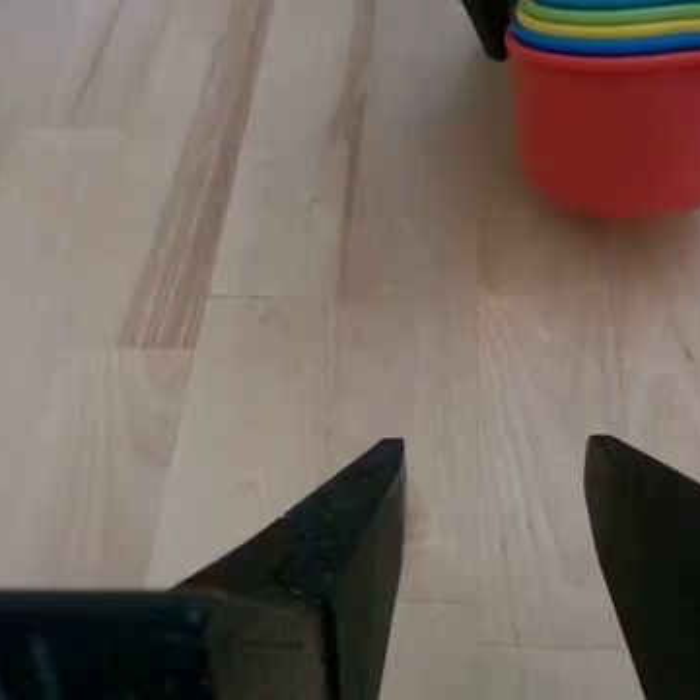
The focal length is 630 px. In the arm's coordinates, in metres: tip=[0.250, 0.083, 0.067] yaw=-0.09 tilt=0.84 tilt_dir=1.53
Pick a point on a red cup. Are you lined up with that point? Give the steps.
Red cup: pixel (644, 117)
Spot straight below the gripper: (487, 552)
Offset right in the image ~ 0.049 m
Offset up in the image ~ 0.112 m
Image right, in the arm's axes = (cos(yaw), sin(yaw)) = (cos(-0.09), sin(-0.09)) = (0.996, -0.090)
Image up, in the arm's axes = (-sin(yaw), cos(yaw)) = (0.090, 0.996)
Move = offset right * image right + offset up * image up = 0.049 * (0.996, -0.090) + 0.112 * (0.090, 0.996) = (0.059, 0.107) m
Target = tip + move = (0.250, 0.083) + (0.059, 0.107) = (0.309, 0.190) m
Distance to move = sqrt(0.059**2 + 0.107**2) = 0.122 m
Lined up (within 0.02 m)? 0.122 >= 0.02, so no
